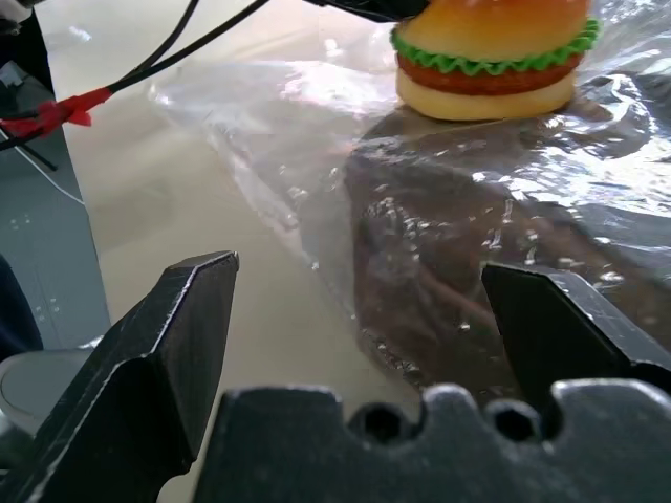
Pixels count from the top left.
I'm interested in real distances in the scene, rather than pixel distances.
[INFO] the spot at (588, 356) → the spot at (593, 340) length: 0.3 centimeters
[INFO] depth of the spot at (170, 381): 6.0 centimeters
[INFO] the spot at (642, 457) depth (from camera): 4.4 centimeters
[INFO] depth reading for the spot at (588, 356): 6.5 centimeters
[INFO] the spot at (581, 296) depth: 7.0 centimeters
